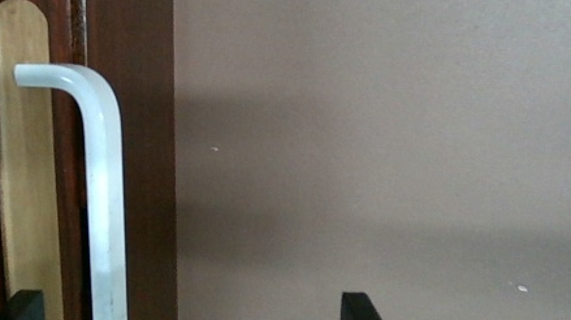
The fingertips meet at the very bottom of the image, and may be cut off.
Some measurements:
The white handle: nearer than 2 inches to the end effector's fingertips? Reply YES or NO. NO
